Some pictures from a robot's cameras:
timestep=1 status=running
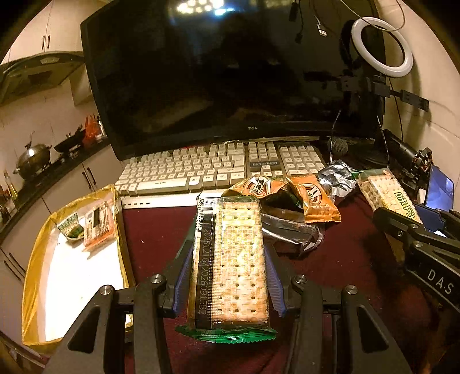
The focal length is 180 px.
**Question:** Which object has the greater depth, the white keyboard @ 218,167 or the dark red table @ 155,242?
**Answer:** the white keyboard

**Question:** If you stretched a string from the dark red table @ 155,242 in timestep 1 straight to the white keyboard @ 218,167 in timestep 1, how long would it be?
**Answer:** 16.9 cm

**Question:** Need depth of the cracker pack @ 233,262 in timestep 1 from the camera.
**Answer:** 10.2 cm

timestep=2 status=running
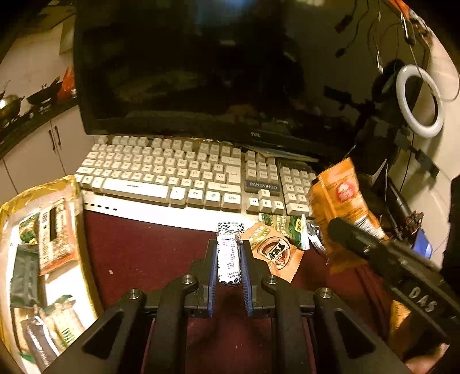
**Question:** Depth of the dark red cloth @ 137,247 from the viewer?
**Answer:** 18.5 cm

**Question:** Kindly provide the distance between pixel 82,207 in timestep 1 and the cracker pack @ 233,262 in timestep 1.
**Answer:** 34.8 cm

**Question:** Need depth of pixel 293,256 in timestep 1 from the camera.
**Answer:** 17.5 cm

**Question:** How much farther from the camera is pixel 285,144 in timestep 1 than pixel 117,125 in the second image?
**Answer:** 7.8 cm

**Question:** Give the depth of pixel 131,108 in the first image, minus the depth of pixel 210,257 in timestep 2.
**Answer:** 22.4 cm

